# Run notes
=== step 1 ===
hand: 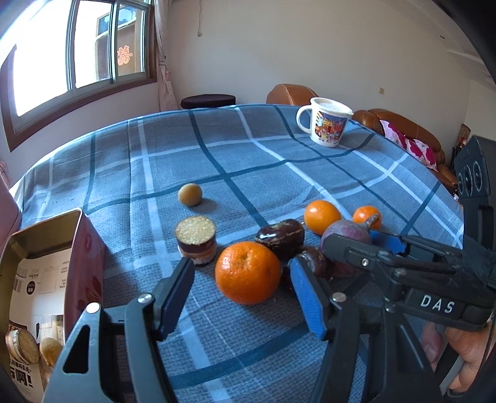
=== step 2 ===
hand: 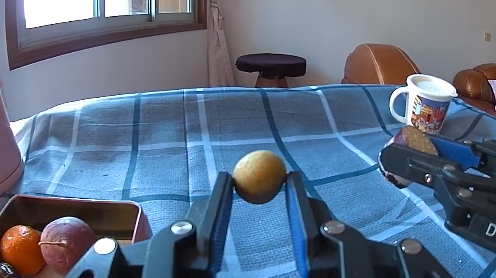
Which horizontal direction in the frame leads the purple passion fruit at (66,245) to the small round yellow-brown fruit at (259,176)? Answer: Right
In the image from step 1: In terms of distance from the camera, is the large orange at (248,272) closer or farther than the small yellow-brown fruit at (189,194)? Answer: Closer
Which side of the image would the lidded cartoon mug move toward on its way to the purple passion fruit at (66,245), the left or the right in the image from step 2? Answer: Left
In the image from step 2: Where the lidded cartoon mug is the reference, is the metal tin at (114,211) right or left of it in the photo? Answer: Left
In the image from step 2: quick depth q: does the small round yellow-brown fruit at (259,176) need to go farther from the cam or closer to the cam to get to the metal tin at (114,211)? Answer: Farther
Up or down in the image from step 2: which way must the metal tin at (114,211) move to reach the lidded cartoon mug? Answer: Up
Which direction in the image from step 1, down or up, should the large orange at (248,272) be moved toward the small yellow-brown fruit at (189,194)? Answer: Up
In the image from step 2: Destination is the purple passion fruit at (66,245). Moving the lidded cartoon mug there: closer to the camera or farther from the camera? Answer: Closer
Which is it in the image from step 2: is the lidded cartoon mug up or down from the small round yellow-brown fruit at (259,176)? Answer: Up
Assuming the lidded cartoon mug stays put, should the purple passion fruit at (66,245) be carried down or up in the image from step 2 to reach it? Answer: Up
